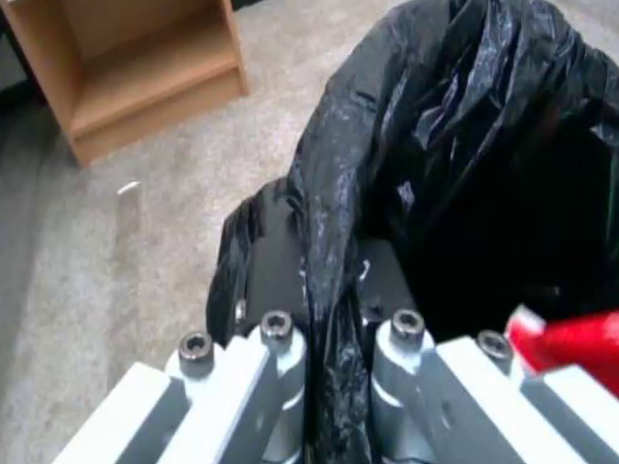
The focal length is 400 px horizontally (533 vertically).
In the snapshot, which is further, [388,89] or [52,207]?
[52,207]

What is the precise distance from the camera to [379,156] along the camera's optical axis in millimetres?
126

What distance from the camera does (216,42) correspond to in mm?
937

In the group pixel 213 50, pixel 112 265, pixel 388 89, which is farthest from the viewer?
pixel 213 50

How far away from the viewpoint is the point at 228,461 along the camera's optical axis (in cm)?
6.7

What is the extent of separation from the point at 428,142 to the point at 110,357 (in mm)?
555

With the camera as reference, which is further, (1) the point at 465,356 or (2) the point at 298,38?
(2) the point at 298,38

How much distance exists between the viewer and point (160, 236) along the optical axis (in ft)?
2.281

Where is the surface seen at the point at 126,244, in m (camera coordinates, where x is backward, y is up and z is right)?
(-0.697, -0.017, -0.329)

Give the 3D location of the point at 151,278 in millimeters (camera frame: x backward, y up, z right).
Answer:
(-642, -57, -261)

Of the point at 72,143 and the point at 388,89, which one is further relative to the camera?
the point at 72,143

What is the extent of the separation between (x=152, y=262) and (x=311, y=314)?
625 mm

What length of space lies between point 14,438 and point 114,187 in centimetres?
40.0

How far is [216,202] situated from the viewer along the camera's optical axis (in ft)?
2.375

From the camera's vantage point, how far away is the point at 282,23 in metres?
1.093

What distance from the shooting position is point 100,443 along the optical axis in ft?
0.214

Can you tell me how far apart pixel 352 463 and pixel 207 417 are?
39mm

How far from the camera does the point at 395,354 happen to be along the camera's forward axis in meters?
0.088

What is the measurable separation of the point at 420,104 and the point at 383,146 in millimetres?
25

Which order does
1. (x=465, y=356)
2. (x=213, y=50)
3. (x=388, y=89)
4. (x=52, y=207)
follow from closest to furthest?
(x=465, y=356)
(x=388, y=89)
(x=52, y=207)
(x=213, y=50)

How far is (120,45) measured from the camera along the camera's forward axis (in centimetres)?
103.8

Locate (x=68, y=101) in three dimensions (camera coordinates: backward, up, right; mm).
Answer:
(-848, 217, -533)

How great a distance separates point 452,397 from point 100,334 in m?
0.627
